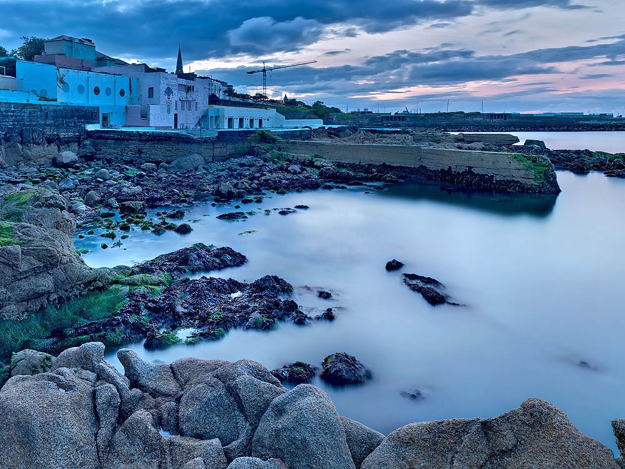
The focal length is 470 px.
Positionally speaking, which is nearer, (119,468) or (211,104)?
(119,468)

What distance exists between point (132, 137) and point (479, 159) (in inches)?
805

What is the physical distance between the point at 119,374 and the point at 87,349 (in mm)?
509

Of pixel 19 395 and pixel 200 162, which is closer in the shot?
pixel 19 395

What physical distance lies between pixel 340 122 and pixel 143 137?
46.8m

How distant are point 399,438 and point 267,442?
112 cm

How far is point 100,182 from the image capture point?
74.0ft

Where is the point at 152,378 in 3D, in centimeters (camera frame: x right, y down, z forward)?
(-173, 155, 503)

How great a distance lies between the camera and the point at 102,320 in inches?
312

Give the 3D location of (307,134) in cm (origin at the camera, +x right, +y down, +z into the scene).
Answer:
(-40, -842, 3928)

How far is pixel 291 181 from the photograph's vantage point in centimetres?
2617

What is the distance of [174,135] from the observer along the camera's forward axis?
28672 mm

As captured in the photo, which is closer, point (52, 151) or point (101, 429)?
point (101, 429)

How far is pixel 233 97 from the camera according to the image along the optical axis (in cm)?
6072

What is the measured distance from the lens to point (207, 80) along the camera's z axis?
133 feet

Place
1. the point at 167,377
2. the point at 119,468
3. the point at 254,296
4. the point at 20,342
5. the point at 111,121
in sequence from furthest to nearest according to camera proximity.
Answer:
the point at 111,121 → the point at 254,296 → the point at 20,342 → the point at 167,377 → the point at 119,468

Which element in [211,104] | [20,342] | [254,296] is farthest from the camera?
[211,104]

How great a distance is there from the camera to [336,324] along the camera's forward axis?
29.5 feet

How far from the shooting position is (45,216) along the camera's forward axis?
8.83 meters

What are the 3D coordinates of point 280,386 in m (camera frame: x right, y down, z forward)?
(-0.34, 1.62, 4.94)

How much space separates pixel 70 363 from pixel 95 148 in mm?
25883

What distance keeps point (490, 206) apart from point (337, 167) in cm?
1144

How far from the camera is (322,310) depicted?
9.59 meters
